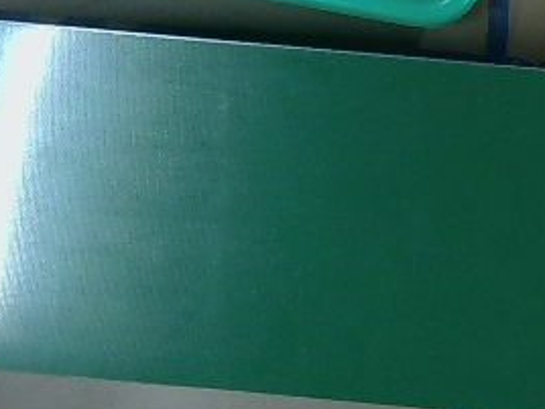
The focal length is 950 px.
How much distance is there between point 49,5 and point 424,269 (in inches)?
8.85

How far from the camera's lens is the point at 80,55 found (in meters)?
0.407

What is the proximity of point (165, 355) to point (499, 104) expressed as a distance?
17.8cm

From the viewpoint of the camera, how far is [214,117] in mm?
402

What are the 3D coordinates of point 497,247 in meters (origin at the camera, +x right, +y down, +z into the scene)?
(0.094, 0.018, 0.391)

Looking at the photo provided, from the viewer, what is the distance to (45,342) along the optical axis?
428mm

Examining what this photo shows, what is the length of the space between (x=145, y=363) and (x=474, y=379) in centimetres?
14.2

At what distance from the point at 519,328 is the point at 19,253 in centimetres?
21.6

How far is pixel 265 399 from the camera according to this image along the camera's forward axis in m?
0.488

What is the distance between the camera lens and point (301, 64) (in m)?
0.392

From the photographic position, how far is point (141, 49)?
15.86 inches

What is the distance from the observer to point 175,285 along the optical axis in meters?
0.416

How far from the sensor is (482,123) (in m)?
0.384

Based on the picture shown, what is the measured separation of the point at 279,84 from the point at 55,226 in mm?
114

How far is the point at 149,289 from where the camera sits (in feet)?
1.371

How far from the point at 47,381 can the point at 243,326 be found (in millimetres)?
141

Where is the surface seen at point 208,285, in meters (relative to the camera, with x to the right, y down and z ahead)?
(-0.027, 0.035, 0.413)

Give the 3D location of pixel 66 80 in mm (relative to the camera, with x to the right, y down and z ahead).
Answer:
(-86, -52, 410)
